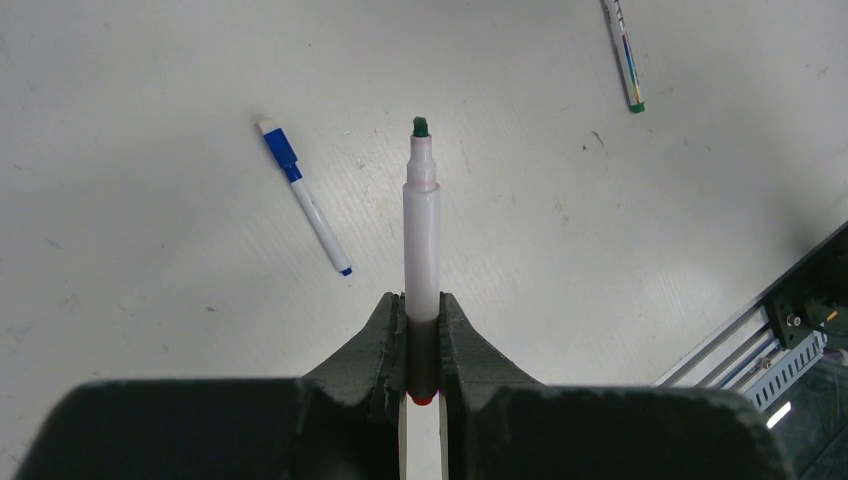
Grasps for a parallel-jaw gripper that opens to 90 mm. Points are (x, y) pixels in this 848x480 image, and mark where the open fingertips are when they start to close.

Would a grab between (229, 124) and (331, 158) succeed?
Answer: Yes

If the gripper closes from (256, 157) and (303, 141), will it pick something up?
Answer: Yes

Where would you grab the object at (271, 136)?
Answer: [[255, 186], [320, 141]]

